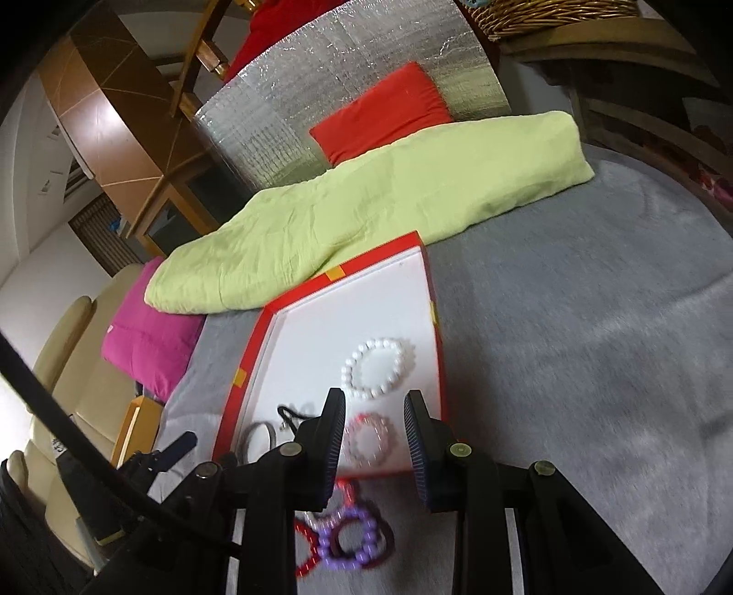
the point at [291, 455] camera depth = 7.5 centimetres
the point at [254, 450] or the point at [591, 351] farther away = The point at [254, 450]
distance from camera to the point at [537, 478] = 6.3 centimetres
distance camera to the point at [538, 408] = 16.3 centimetres
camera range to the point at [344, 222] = 39.1 centimetres
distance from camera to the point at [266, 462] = 7.0 centimetres
